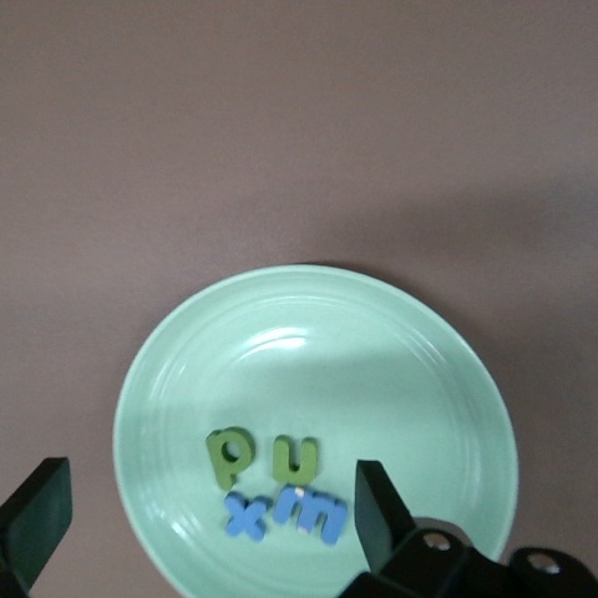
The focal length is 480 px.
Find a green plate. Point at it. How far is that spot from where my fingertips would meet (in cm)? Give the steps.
Where the fingertips would meet: pixel (212, 486), depth ≈ 16.4 cm
Green plate: pixel (388, 361), depth ≈ 24.4 cm
Ahead = object depth - fingertip depth = 24.4 - 16.4 = 8.0 cm
Right of the fingertips ≈ 8.4 cm
Down from the fingertips ≈ -3.3 cm
Distance = √(ahead² + right² + down²) = √(8.0² + 8.4² + (-3.3)²) = 12.1 cm
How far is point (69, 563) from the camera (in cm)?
30.7
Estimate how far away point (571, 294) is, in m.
0.228
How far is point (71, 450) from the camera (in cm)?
29.9
